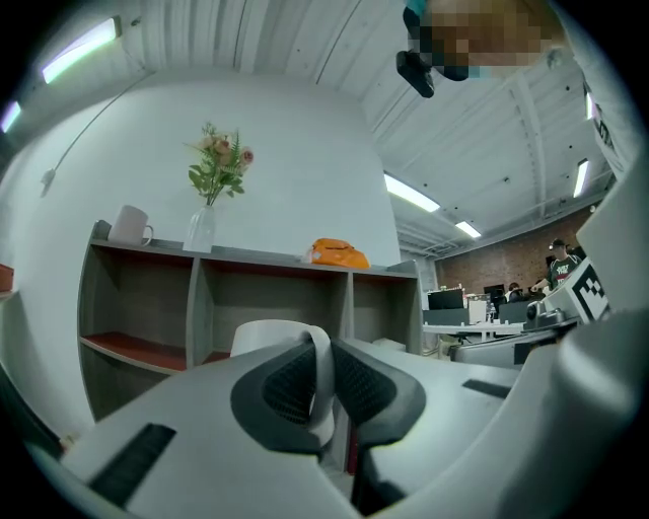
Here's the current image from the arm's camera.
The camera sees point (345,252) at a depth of 39 centimetres.
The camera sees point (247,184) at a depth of 44 centimetres.
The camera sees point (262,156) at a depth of 49 centimetres.
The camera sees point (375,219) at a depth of 63 centimetres.
